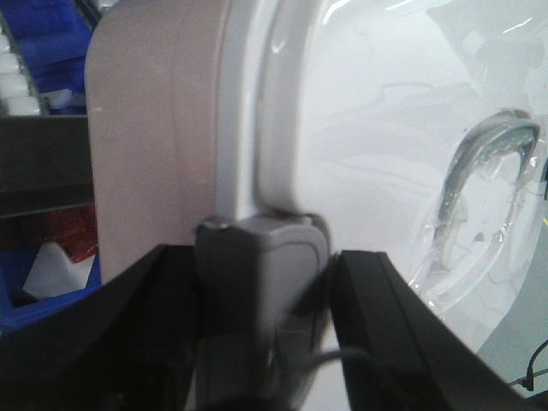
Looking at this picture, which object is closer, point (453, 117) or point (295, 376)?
point (295, 376)

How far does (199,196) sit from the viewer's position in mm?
105

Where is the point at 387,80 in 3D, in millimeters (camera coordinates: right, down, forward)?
(34, -29, 114)

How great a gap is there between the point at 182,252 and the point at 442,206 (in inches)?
4.27

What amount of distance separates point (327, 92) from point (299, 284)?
0.152ft

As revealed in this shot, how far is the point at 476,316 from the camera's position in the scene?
0.255 metres

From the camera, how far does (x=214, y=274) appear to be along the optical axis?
0.312 ft

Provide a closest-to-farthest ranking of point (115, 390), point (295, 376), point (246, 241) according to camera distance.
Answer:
point (115, 390)
point (246, 241)
point (295, 376)

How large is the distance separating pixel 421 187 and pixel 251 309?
0.277 ft

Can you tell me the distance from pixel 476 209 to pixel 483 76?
2.56 inches

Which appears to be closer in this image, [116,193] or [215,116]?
[215,116]

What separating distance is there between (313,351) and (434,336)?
48mm

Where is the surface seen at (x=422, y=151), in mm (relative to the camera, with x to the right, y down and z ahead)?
(53, -12, 140)

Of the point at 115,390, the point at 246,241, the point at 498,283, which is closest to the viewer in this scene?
the point at 115,390

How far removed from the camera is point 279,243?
92 mm

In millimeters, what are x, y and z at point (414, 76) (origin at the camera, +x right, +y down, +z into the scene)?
(44, -32, 122)

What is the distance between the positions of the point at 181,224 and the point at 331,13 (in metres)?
0.064

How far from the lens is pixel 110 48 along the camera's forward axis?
0.111m

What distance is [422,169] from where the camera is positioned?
0.473 feet

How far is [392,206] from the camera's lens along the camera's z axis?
0.457 ft

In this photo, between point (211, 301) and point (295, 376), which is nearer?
point (211, 301)

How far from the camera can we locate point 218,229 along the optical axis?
0.094 meters

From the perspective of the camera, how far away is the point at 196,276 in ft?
0.317
